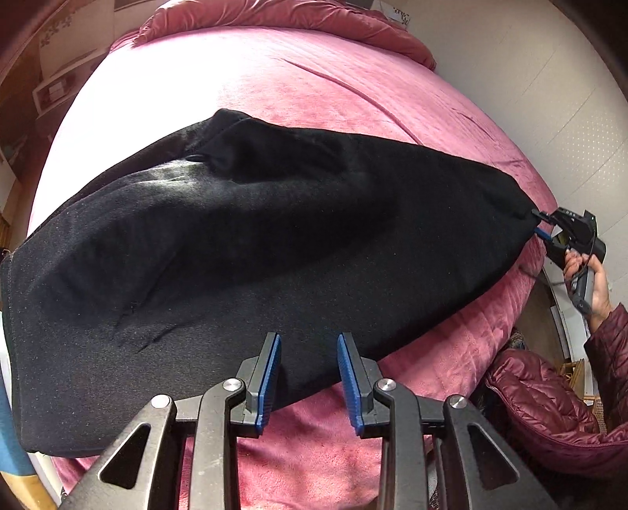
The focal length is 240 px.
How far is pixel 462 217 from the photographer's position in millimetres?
215

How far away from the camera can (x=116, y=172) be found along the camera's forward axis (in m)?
0.146

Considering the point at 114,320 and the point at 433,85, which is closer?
the point at 114,320

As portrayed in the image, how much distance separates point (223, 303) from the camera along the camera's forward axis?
0.135 metres

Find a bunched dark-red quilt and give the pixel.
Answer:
[283, 16]

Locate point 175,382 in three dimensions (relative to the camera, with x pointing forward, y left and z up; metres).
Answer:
(0.107, 0.070, -0.058)

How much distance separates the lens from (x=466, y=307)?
7.43 inches

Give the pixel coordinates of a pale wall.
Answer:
[523,78]

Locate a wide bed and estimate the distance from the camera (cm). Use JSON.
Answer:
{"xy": [322, 87], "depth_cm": 30.7}

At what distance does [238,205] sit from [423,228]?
0.502 feet

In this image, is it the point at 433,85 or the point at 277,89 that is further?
the point at 433,85

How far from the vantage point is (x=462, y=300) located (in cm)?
17.4

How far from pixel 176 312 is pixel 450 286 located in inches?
7.83

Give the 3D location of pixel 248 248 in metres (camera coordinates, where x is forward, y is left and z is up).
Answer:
(0.144, 0.036, 0.015)

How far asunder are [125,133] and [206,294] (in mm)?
239

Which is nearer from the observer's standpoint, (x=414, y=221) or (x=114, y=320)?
(x=114, y=320)

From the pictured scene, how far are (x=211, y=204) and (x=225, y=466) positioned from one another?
0.452 feet

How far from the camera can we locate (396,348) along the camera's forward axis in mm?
148

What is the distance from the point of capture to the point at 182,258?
0.132 metres

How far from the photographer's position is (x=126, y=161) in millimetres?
150
